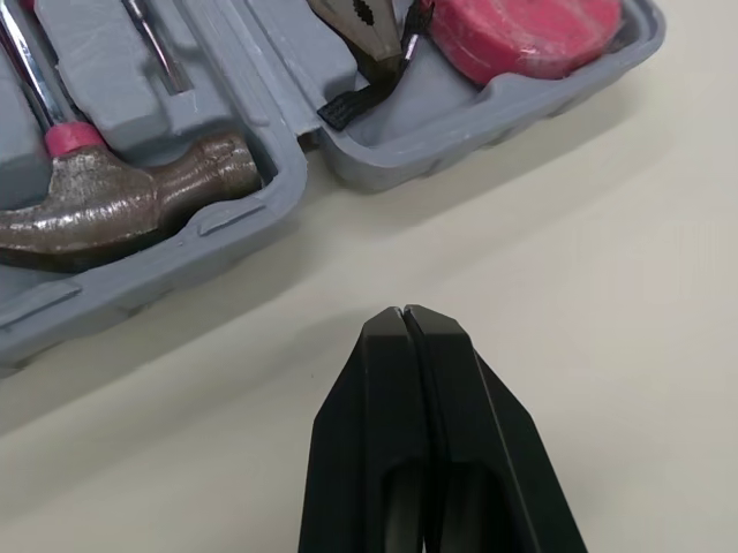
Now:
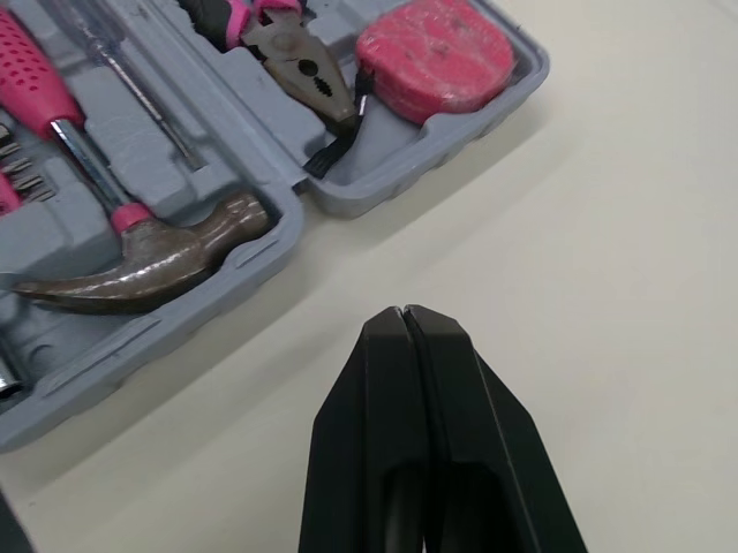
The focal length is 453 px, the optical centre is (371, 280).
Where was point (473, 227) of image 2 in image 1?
[525, 230]
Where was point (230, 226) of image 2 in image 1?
[204, 176]
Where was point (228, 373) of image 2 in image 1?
[174, 371]
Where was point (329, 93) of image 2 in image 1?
[370, 21]
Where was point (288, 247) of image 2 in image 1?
[277, 217]
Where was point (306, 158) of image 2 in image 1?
[323, 100]
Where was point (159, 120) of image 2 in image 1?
[139, 18]
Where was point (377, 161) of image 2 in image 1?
[417, 124]
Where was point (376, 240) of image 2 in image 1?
[398, 226]
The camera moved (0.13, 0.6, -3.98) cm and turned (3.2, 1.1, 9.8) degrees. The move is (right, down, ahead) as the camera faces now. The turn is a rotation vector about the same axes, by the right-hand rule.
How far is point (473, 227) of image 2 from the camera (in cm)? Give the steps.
In image 1: (525, 230)
Lens distortion: small
Without the rotation = (525, 230) rotated by (-3.2, -1.1, -9.8) degrees = (506, 231)
Shift in x = 506 - 473 = 33 px
Pixels from centre = 506 - 371 = 135 px
Depth = (focal length * move right - pixels from centre * move ahead) / shift = (453 * 0.13 - 135 * (-3.98)) / 33 = (58.89 - (-537.3)) / 33 = 596.19 / 33 = 18.1 cm
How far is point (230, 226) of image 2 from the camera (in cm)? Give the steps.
In image 1: (204, 176)
Lens distortion: small
Without the rotation = (204, 176) rotated by (-3.2, -1.1, -9.8) degrees = (183, 232)
Shift in x = 183 - 230 = -47 px
Pixels from centre = 183 - 371 = -188 px
Depth = (focal length * move right - pixels from centre * move ahead) / shift = (453 * 0.13 - (-188) * (-3.98)) / (-47) = (58.89 - 748.24) / (-47) = -689.35 / (-47) = 14.7 cm
